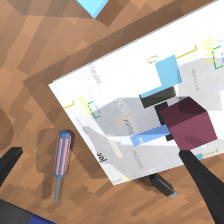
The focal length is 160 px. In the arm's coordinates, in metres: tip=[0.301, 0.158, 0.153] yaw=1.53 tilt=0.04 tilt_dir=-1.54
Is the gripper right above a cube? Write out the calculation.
Cube: pixel (188, 124)
Going straight down, the gripper lands at: (104, 104)
Error right in the image ~ 0.072 m
Error up in the image ~ -0.002 m
Image right, in the arm's axes = (cos(yaw), sin(yaw)) = (cos(1.53), sin(1.53)) = (0.041, 0.999)
Image up, in the arm's axes = (-sin(yaw), cos(yaw)) = (-0.999, 0.041)
Move = error right * image right + error up * image up = 0.072 * (0.041, 0.999) + (-0.002) * (-0.999, 0.041) = (0.005, 0.072) m
Goal = tip + move = (0.301, 0.158) + (0.005, 0.072) = (0.306, 0.230) m
Length of the move = sqrt(0.005**2 + 0.072**2) = 0.072 m
Lined up (within 0.02 m)? 0.072 >= 0.02, so no
